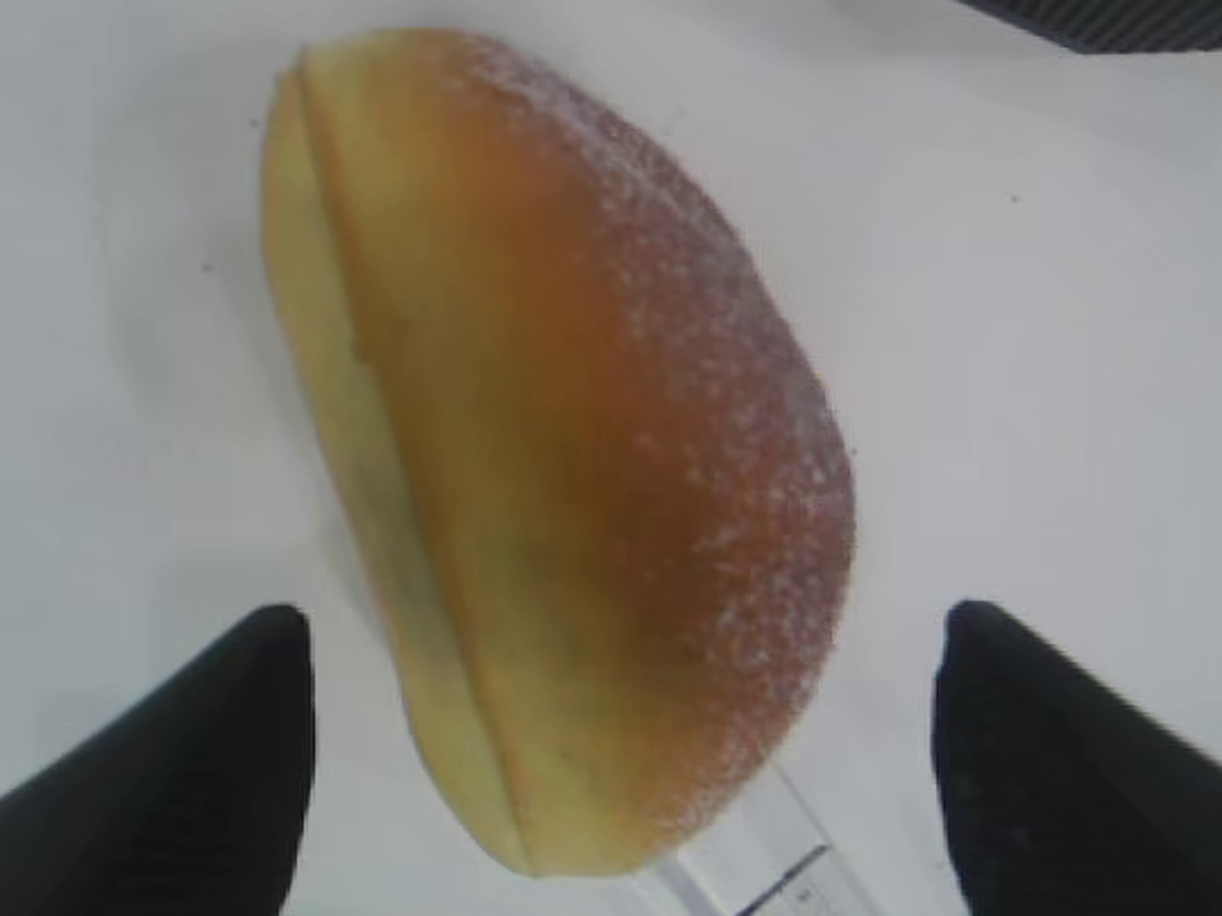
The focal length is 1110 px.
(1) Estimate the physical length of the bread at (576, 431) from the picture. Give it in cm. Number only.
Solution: 10
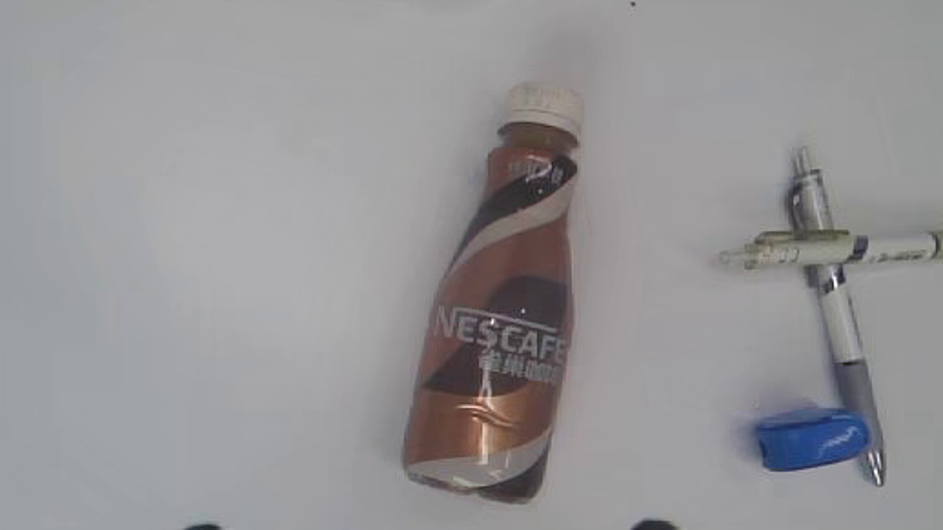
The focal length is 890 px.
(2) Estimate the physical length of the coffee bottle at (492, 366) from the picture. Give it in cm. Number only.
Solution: 16
